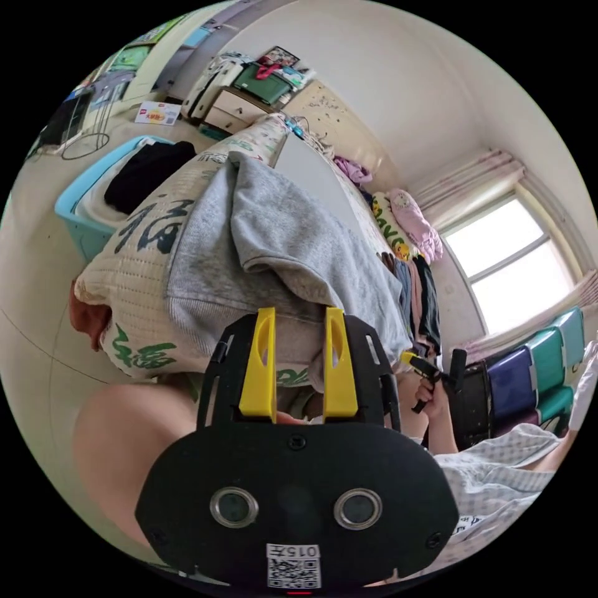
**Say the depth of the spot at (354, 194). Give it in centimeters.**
130.6cm or so.

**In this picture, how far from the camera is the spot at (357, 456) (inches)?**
Somewhere near 1.6in.

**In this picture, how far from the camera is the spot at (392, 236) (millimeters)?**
Around 1420mm.

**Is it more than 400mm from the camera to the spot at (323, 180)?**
yes

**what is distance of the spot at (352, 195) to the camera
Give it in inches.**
47.9in.

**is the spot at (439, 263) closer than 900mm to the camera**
no

